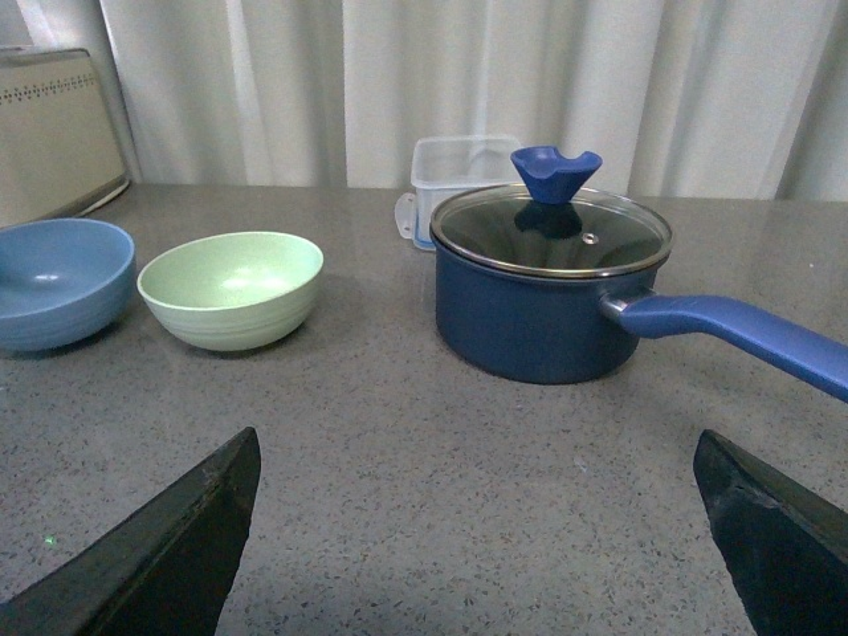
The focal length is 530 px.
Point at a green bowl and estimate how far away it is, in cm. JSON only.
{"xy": [228, 292], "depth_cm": 43.9}
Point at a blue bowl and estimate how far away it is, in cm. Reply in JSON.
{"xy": [66, 268], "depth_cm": 45.4}
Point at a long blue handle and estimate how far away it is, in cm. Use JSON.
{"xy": [782, 343], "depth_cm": 23.3}
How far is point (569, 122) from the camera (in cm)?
68.6
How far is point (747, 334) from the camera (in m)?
0.243
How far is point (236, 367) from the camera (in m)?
0.374
